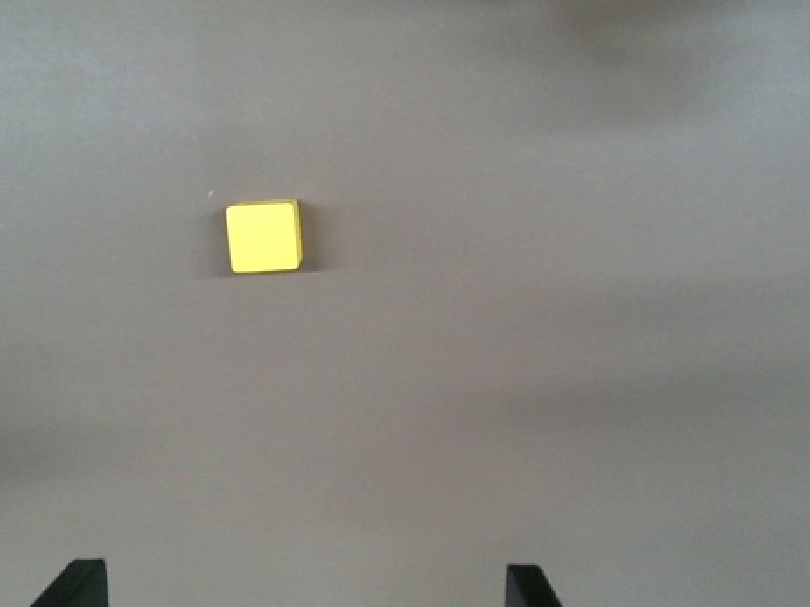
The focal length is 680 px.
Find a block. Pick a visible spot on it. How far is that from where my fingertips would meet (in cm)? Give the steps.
Where the fingertips would meet: pixel (313, 581), depth ~ 16.4 cm
Block: pixel (265, 237), depth ~ 50.1 cm
Forward = object depth - fingertip depth = 50.1 - 16.4 = 33.7 cm
Right of the fingertips ~ -5.8 cm
Down from the fingertips ~ -13.2 cm
Straight-line distance = sqrt(forward**2 + right**2 + down**2) = sqrt(33.7**2 + (-5.8)**2 + (-13.2)**2) = 36.7 cm
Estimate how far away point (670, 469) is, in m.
0.60
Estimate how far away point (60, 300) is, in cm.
56.2
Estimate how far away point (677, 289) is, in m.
0.56
